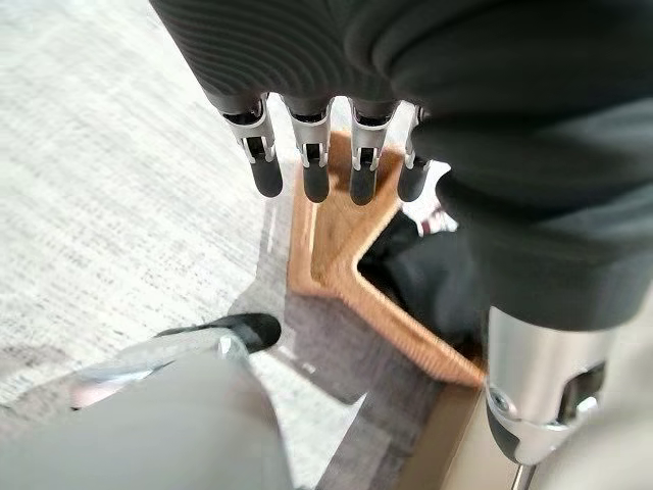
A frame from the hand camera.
### Depth to the surface at (93, 453), please. (in centimetres)
15.4 cm

### Depth to the surface at (147, 22), please. (in centimetres)
56.6 cm

### Depth to the surface at (140, 425), please. (in centimetres)
17.5 cm

### Depth to the surface at (462, 82), please. (in centimetres)
4.9 cm

### Depth to the surface at (454, 112), please. (in centimetres)
5.5 cm

